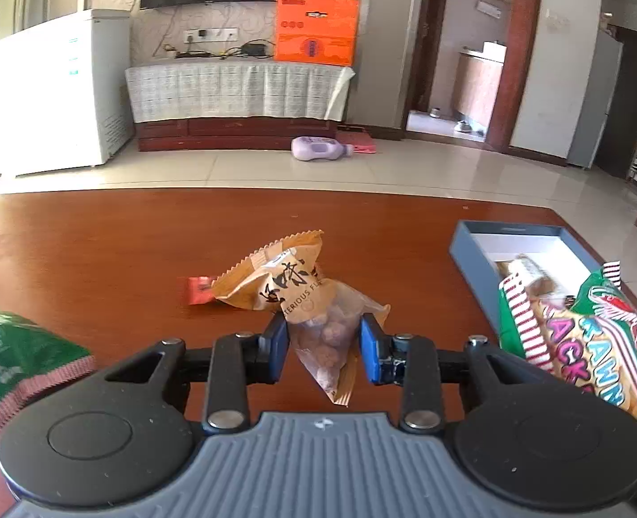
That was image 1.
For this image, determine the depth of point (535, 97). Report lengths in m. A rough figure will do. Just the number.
2.0
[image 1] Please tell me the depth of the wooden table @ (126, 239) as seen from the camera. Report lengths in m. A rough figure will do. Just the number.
0.3
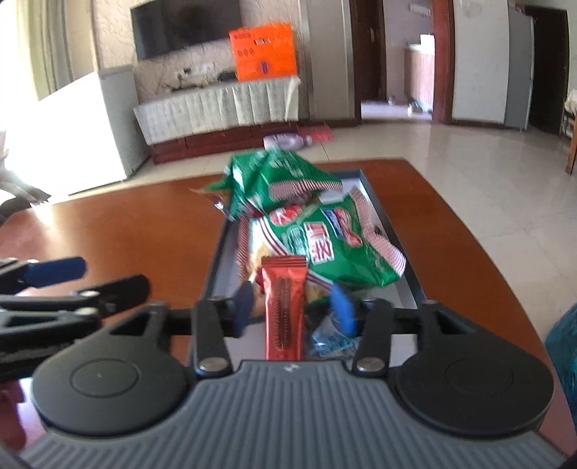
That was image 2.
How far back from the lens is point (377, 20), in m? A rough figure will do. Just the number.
2.6
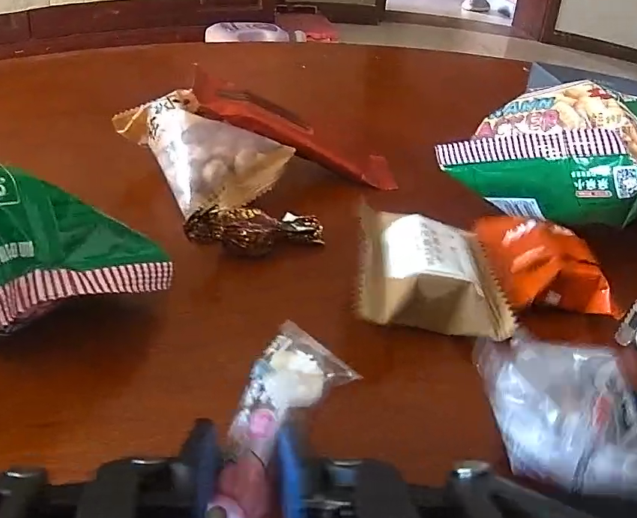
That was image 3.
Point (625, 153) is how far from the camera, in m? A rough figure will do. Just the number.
0.2
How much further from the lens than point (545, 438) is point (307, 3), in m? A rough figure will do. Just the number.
2.0
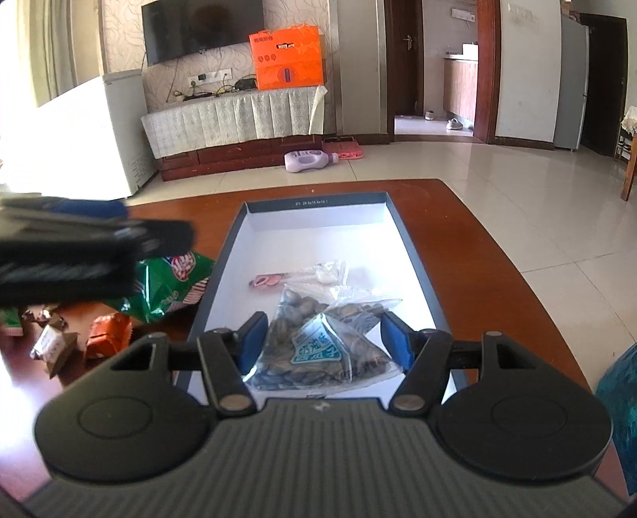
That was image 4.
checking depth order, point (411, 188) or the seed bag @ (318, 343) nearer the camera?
seed bag @ (318, 343)
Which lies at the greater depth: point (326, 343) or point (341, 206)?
point (341, 206)
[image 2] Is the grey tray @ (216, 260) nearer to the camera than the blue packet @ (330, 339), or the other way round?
blue packet
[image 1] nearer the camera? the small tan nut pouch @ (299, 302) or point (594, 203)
small tan nut pouch @ (299, 302)
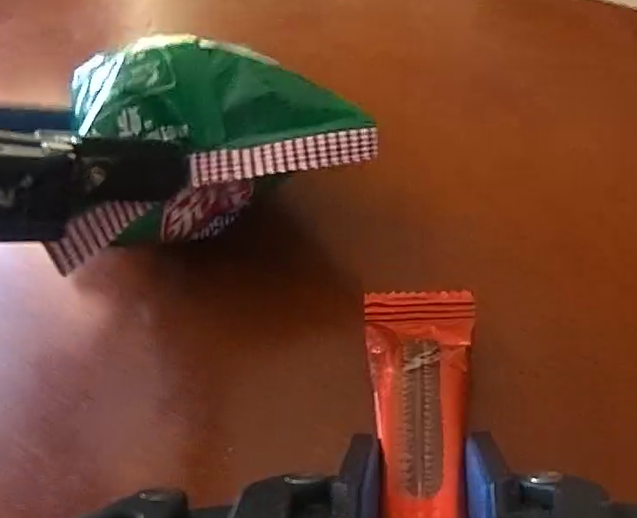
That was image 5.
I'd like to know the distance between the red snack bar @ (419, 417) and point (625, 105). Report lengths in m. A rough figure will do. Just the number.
0.2
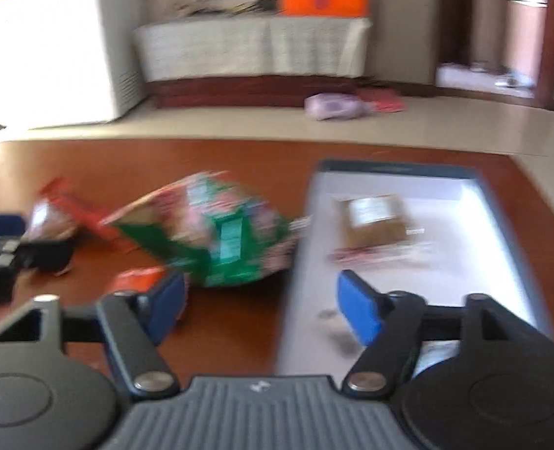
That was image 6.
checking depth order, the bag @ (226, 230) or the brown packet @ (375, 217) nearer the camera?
bag
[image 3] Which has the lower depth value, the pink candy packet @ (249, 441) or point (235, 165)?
pink candy packet @ (249, 441)
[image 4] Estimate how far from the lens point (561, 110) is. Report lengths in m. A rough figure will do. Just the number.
2.0
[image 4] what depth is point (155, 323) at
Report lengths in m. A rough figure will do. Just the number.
0.2
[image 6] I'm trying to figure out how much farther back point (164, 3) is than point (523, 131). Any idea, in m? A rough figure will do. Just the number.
0.3
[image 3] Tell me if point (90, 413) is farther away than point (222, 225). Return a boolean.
False
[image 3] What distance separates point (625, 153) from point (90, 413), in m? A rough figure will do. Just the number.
0.2
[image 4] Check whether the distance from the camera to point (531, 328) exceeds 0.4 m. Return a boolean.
False
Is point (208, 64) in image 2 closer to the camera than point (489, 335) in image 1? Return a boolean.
False
